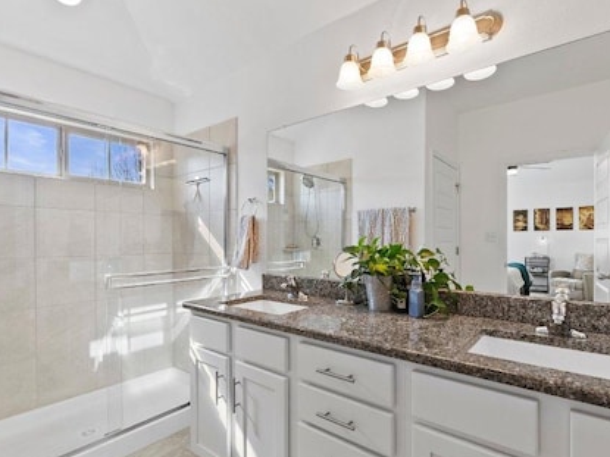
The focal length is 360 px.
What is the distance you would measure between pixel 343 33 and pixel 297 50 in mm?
343

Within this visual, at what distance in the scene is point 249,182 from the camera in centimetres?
256

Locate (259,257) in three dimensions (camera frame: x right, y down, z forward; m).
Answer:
(-0.29, 0.20, 2.47)

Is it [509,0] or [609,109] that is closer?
[609,109]

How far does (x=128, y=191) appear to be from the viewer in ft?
9.27

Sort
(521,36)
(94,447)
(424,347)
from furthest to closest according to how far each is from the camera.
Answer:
(94,447) > (521,36) > (424,347)

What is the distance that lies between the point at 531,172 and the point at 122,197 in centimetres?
266

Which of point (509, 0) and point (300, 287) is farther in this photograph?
point (300, 287)

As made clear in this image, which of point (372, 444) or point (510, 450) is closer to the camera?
point (510, 450)

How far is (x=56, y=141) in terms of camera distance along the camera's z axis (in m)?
2.55

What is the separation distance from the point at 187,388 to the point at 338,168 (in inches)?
74.0

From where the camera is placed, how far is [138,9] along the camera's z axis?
2562 mm

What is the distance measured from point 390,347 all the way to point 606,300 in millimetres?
844

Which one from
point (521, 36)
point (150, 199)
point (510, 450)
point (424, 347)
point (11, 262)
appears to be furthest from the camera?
point (150, 199)

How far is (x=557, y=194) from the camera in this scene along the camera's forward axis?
1.33 metres

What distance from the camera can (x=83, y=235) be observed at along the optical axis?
267cm

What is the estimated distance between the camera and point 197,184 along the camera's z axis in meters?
2.87

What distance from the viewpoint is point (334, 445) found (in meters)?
1.24

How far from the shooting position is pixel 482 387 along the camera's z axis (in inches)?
36.1

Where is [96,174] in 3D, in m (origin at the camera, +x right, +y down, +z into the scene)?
(-1.45, -0.38, 2.70)

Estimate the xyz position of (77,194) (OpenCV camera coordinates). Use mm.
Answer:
(-1557, -227, 2656)

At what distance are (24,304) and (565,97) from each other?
3166 millimetres

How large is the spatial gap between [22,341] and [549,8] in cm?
334
